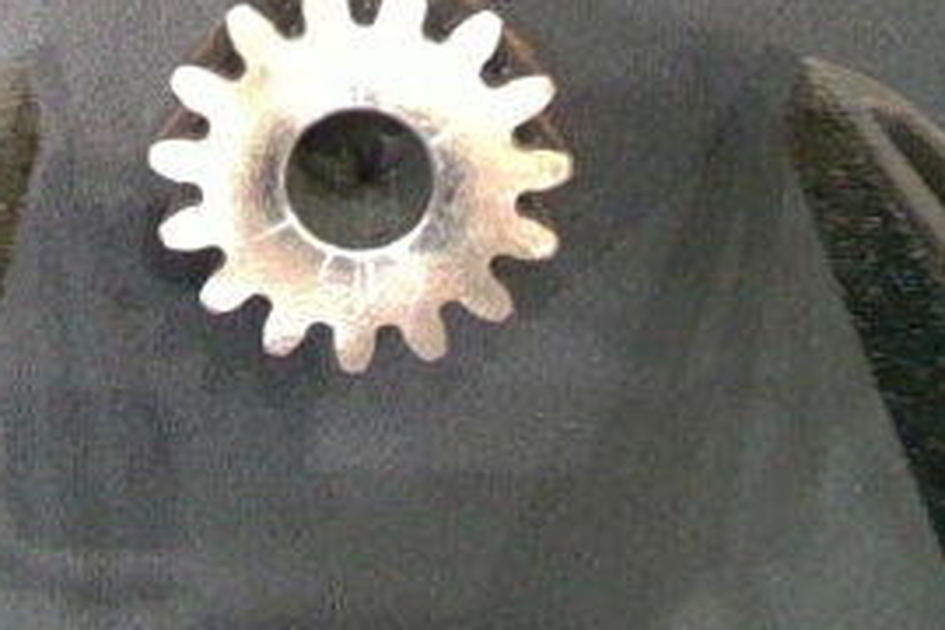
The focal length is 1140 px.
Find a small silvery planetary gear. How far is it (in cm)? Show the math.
Pixel: (316, 166)
Opposite edges: (213, 310), (505, 33)
Apparent size = sqrt((505 - 213)**2 + (310 - 33)**2) = 402 px
Physical size ~ 4.0 cm
Distance = focal length * physical size / apparent size = 1140 * 4.0 / 402 = 11.3 cm
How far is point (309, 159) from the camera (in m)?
0.122
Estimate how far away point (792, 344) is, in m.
0.141
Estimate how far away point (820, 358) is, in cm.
14.1
